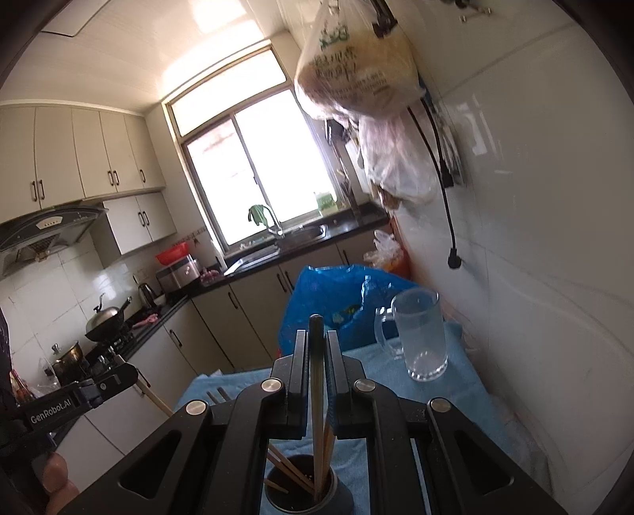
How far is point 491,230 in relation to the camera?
1.132ft

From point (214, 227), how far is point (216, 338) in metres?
1.003

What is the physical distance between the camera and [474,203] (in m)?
0.372

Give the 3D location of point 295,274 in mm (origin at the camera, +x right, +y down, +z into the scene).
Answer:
(-104, -1, 1474)

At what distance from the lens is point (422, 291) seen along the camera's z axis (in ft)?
1.212

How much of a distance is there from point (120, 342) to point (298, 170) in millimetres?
1800

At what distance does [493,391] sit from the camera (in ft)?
1.472

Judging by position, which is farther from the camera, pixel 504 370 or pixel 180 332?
pixel 180 332

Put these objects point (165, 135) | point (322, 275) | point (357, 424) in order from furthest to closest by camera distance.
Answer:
point (165, 135) → point (322, 275) → point (357, 424)

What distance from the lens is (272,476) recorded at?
0.209 metres

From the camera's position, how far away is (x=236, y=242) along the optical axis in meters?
2.141

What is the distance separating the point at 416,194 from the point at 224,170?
189.4cm

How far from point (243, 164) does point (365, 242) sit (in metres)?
1.277

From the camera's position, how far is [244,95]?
1.646 meters

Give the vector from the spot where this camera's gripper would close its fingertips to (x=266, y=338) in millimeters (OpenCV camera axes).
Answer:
(-324, 414, 1533)

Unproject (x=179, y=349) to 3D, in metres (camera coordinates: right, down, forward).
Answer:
(-0.842, 0.474, 1.328)

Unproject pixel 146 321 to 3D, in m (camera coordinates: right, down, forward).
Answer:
(-1.052, 0.298, 1.262)

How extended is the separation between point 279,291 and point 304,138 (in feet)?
4.079

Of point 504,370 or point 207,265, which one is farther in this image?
point 207,265

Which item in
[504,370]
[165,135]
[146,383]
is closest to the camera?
[504,370]

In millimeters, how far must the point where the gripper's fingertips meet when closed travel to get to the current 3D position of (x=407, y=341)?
289

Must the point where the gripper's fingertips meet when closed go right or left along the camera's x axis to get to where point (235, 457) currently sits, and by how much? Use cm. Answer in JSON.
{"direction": "left", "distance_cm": 2.0}

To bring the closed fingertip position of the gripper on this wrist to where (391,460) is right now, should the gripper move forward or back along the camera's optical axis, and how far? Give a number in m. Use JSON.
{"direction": "back", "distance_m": 0.086}

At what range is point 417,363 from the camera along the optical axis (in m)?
0.372

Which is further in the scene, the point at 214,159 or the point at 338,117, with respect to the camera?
the point at 214,159

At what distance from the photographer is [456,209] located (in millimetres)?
459

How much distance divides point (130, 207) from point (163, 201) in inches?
17.95
